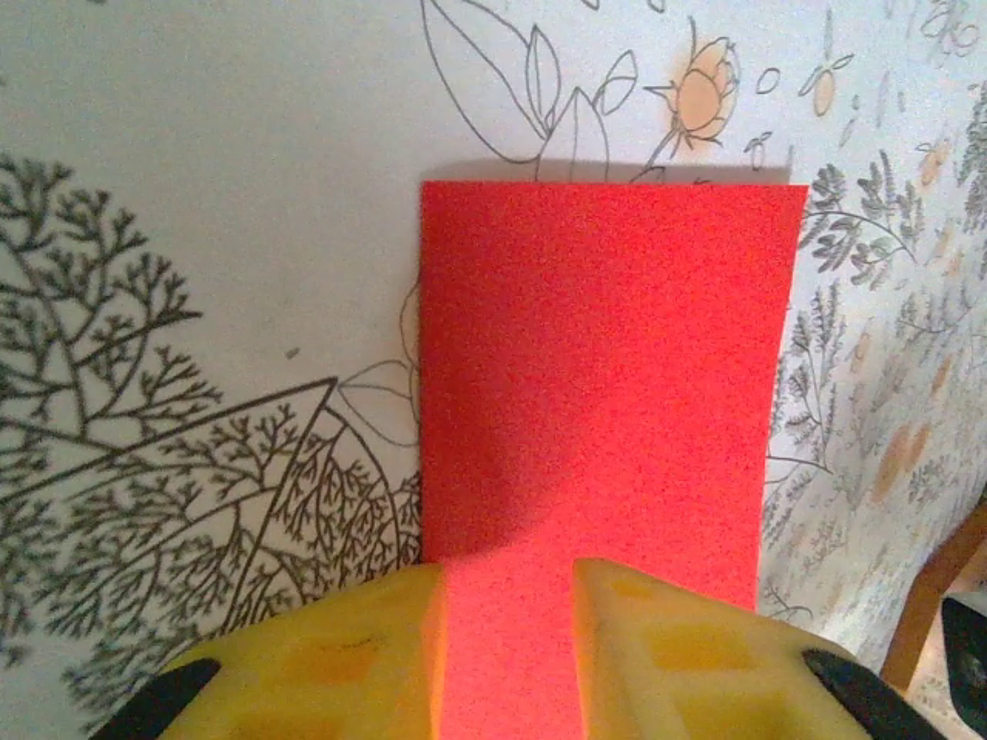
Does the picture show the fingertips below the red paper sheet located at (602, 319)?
yes
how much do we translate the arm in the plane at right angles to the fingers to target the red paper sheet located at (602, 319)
15 mm right; 37 mm up
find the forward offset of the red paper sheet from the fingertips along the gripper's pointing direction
22 mm
